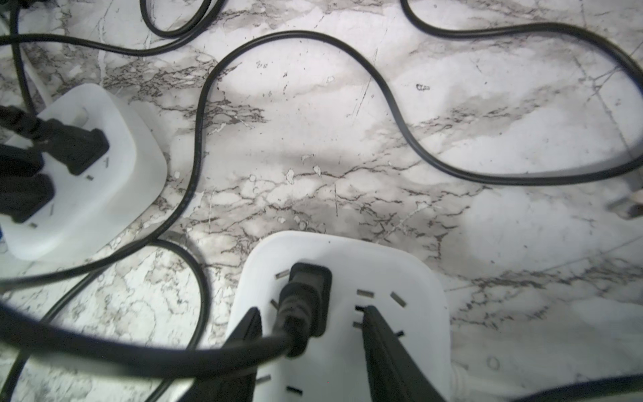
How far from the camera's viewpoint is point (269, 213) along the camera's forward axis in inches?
5.90

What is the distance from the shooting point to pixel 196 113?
174 millimetres

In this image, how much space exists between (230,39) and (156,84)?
0.239 feet

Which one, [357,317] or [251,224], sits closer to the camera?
[357,317]

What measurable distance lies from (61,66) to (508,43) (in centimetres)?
38.2

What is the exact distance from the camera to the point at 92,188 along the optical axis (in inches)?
5.41

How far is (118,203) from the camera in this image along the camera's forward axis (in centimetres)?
14.2

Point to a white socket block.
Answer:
[400, 271]

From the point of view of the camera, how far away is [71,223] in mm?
134

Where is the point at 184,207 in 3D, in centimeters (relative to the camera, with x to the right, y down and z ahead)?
(-9.0, 0.8, 15.7)

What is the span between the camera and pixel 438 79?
0.513ft

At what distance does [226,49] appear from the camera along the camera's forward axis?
0.622 feet

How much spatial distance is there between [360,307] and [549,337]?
96mm

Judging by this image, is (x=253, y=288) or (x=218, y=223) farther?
(x=218, y=223)

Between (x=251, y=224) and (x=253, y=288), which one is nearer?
(x=253, y=288)

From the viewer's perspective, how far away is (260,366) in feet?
0.205

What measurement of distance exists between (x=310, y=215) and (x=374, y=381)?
85mm

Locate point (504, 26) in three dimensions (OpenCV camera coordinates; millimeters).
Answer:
(137, -112, 160)

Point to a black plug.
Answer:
[308,295]
